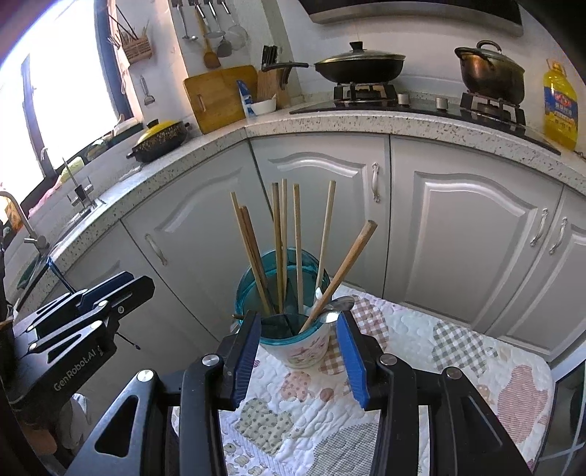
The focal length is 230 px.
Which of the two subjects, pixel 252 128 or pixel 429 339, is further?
pixel 252 128

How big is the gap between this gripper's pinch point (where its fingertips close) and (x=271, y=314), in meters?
0.17

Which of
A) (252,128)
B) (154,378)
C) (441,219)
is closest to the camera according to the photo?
(154,378)

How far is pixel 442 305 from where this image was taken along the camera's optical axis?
640 mm

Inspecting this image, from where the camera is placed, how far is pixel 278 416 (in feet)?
0.85

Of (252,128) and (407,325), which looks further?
(252,128)

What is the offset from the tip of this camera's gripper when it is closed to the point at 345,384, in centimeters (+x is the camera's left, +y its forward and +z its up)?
(-6.9, 15.0, -13.9)

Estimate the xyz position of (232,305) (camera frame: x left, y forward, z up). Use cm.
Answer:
(24.3, 83.2, -17.3)

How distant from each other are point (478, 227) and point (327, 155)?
42.8 cm

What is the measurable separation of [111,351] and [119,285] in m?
0.09

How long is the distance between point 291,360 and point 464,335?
0.27 metres

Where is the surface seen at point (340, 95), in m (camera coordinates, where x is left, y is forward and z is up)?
(-0.161, 0.647, 0.598)

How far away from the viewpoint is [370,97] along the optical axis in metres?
0.57

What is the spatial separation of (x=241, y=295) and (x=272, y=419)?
0.598 ft

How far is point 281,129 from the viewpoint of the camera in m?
0.54

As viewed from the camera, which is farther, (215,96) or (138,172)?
(215,96)

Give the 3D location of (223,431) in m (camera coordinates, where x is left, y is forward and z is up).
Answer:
(0.106, 0.250, -0.252)

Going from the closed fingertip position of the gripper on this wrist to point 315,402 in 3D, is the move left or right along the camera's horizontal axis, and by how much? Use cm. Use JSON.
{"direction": "right", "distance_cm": 2.6}

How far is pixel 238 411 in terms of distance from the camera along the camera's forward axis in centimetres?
27.4

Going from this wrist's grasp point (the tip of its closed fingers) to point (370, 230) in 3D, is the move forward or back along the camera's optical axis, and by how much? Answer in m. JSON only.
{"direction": "forward", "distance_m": 0.032}

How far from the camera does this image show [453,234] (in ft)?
1.54

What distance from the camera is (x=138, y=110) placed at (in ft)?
2.27

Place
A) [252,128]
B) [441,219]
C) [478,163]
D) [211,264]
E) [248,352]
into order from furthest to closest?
[211,264], [252,128], [441,219], [478,163], [248,352]

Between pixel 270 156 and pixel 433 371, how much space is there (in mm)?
693

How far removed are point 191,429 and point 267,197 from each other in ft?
2.69

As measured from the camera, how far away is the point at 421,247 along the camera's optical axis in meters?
0.56

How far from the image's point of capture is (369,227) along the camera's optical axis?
160 millimetres
